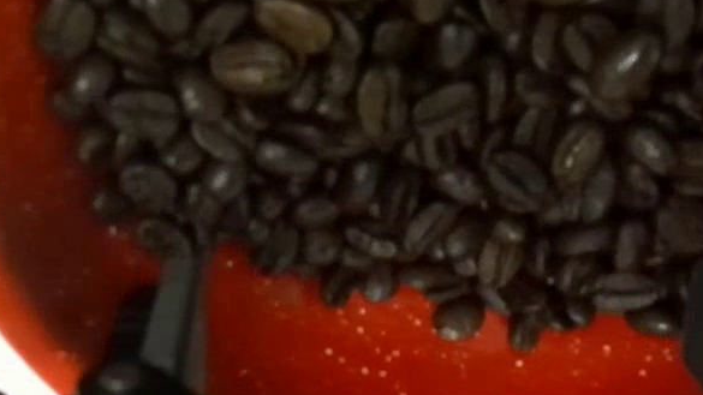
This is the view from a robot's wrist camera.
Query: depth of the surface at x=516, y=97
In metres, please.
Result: 0.160
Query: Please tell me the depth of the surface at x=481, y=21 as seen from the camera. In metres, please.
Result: 0.155
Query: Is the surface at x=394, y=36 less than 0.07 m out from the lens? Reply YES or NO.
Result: NO
